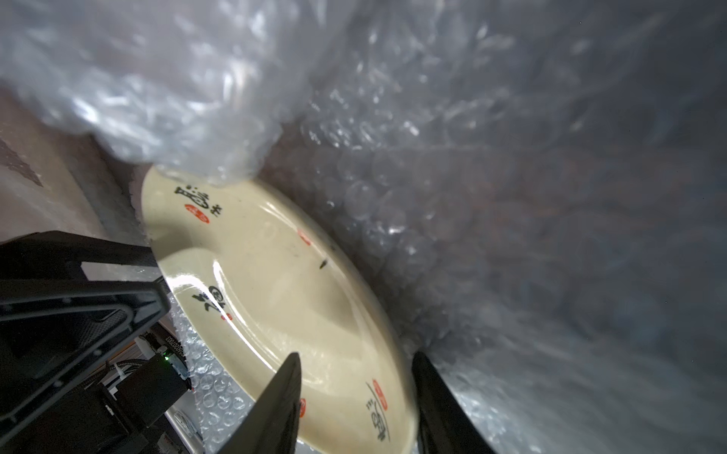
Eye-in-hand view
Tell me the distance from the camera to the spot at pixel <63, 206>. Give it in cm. About 18.8cm from the camera.
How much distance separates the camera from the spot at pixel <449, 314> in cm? It's 8.7cm away.
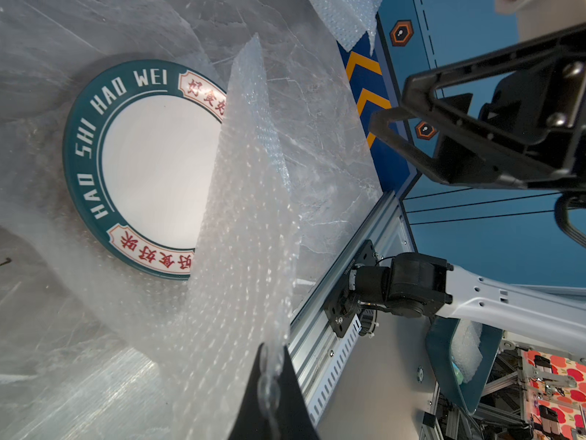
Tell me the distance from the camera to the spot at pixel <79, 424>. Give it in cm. About 17.5cm from the camera.
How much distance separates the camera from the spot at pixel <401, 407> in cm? It's 57.9cm away.
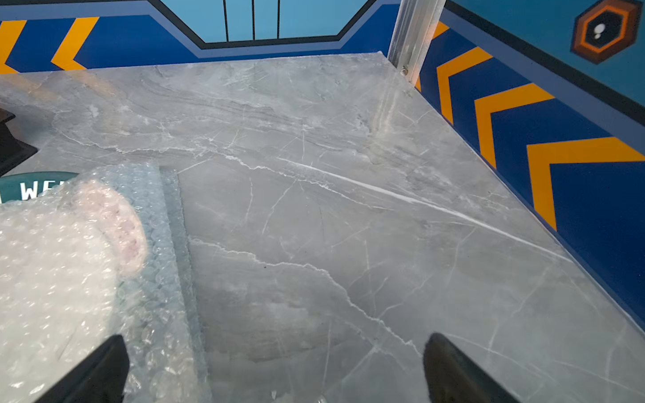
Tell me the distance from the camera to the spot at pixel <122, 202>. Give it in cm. About 18.3cm from the camera.
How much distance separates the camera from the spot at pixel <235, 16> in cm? It's 37.3cm away.
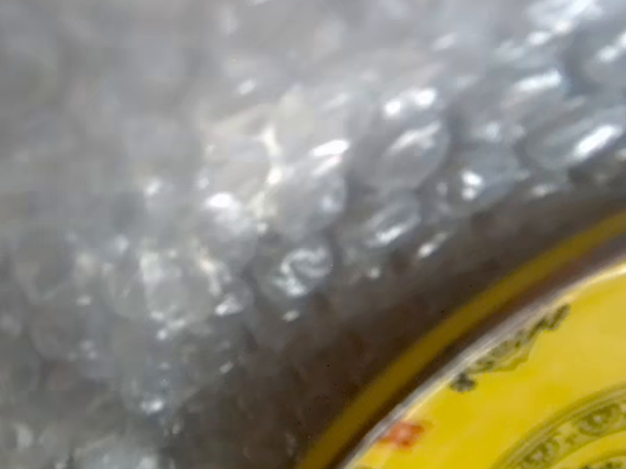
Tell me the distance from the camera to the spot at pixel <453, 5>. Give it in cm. About 8.1cm from the camera.
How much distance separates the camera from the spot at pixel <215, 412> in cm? It's 10.0cm away.
